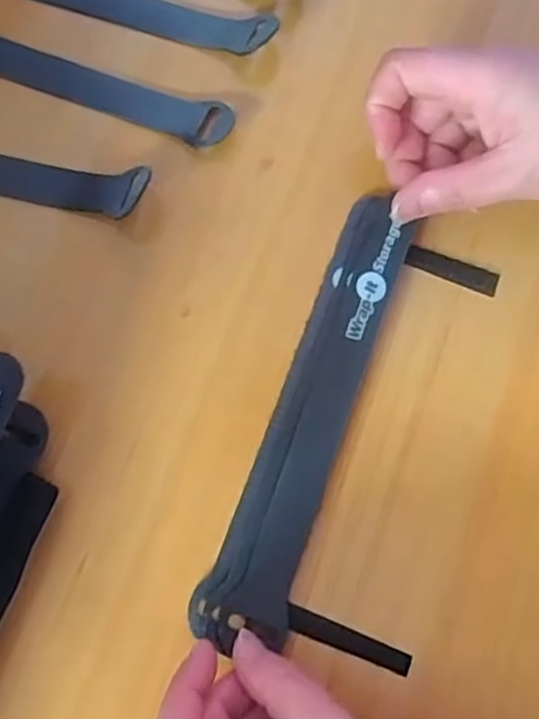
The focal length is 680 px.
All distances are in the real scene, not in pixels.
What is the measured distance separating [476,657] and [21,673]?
18.2 centimetres

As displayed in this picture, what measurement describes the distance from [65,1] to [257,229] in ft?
0.53

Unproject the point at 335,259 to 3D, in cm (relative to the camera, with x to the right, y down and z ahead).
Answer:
(3.0, -4.6, 30.4)

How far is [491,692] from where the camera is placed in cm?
28.0

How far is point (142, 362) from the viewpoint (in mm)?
302

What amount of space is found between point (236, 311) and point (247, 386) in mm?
34

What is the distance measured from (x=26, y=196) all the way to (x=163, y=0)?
123 millimetres

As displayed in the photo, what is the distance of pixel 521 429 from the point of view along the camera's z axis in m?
0.30

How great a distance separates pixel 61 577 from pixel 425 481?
0.512 feet

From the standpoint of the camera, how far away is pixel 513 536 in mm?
288

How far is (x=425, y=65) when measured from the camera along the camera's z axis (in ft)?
0.86

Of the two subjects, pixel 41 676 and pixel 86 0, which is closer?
pixel 41 676

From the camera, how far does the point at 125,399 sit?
300 mm

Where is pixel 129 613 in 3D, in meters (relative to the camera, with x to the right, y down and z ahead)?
(-0.056, 0.100, 0.284)

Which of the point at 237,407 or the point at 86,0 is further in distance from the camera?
the point at 86,0

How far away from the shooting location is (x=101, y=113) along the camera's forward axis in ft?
1.05

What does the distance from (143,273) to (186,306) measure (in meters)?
0.03

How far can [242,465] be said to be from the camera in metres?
0.29

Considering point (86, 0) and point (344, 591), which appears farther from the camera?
point (86, 0)

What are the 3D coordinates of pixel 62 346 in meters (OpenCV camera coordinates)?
(-0.092, -0.007, 0.302)

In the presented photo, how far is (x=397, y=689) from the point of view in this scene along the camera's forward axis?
0.28 metres
